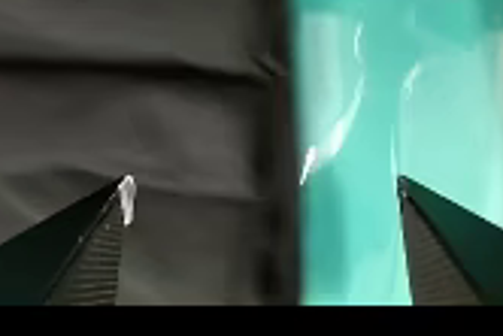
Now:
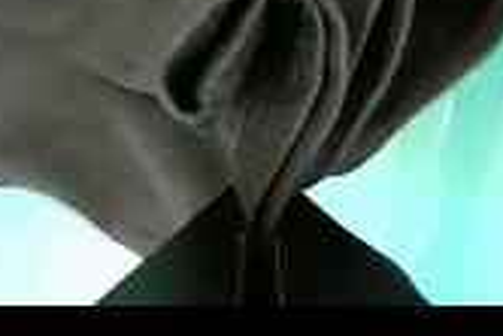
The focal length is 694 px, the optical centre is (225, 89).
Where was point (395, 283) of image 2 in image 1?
on the gripper
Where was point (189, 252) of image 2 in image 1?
on the gripper
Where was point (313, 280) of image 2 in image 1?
on the gripper
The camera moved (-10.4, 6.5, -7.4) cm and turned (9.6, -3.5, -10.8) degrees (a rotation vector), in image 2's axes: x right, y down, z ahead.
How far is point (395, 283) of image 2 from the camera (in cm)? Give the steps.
Same point in image 1: it moves with the camera, so can't triangulate
Estimated depth ≈ 12.9 cm
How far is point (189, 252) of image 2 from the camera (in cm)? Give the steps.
Same point in image 1: it moves with the camera, so can't triangulate
Estimated depth ≈ 14.6 cm
